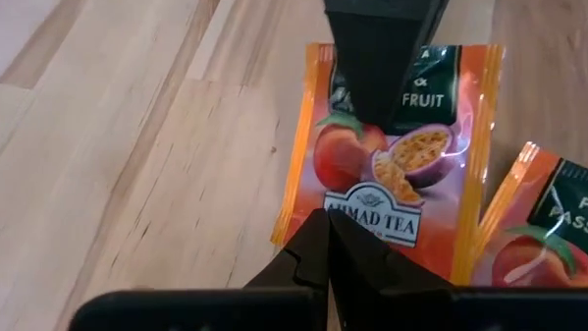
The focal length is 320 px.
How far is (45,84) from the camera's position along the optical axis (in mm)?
159

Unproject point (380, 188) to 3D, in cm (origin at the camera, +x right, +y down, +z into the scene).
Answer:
(3.1, 0.8, 11.2)

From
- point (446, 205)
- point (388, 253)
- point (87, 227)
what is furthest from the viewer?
point (87, 227)

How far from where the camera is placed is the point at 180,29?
15.3cm

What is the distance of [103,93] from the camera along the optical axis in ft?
0.489

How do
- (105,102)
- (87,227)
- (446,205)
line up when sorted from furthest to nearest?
(105,102) → (87,227) → (446,205)

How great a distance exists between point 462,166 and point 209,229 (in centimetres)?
9.1

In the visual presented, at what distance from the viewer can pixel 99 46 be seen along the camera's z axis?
160 millimetres

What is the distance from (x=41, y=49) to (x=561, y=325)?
8.81 inches

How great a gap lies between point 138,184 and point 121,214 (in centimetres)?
1.3

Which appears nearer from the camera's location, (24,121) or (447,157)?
(447,157)

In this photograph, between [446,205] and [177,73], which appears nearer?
[446,205]

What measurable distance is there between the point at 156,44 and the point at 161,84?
0.080 feet

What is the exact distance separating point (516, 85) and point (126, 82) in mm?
160

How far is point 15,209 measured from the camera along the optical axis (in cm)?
13.7

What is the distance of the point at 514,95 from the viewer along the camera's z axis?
0.347 feet

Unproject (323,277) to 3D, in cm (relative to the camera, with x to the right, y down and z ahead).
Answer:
(0.6, 2.2, 6.2)

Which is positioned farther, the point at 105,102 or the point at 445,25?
the point at 105,102

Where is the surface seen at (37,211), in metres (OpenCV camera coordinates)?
(-0.108, 0.019, 0.135)

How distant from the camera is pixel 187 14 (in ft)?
0.510

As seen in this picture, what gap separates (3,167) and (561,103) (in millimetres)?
226

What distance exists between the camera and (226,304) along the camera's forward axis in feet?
0.113

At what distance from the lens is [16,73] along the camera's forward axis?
166 millimetres
